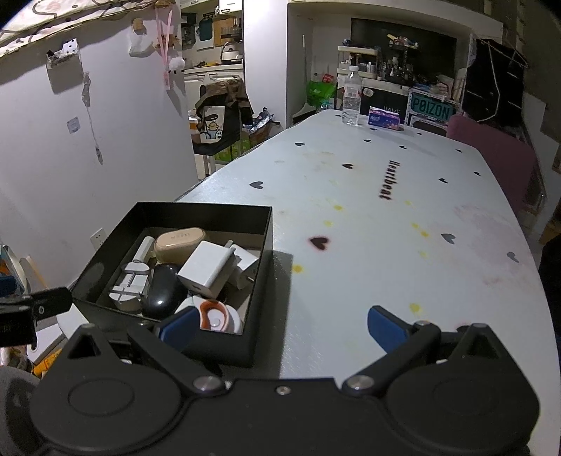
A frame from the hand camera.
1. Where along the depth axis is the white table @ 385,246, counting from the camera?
~360 mm
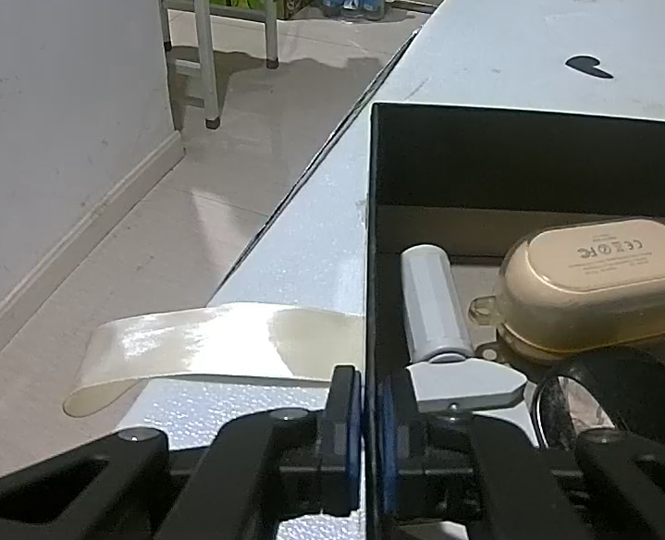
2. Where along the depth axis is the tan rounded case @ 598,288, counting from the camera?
~201 mm
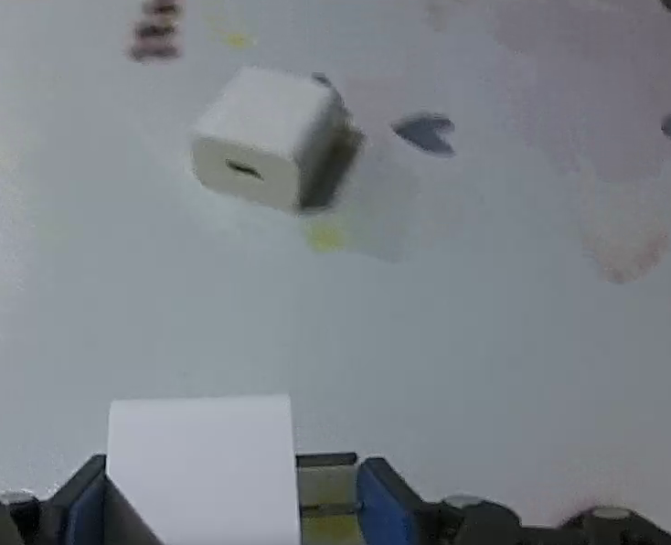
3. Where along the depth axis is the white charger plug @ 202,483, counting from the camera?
~118 mm
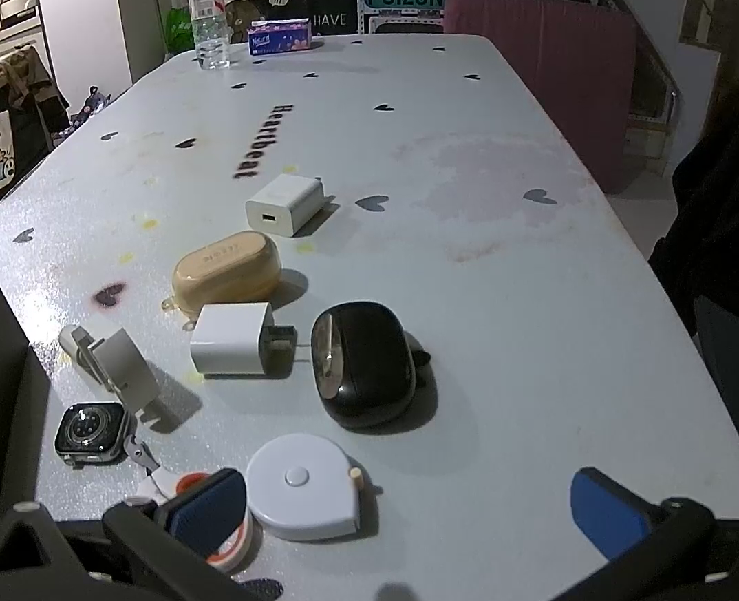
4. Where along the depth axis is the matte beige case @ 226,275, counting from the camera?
~305 mm
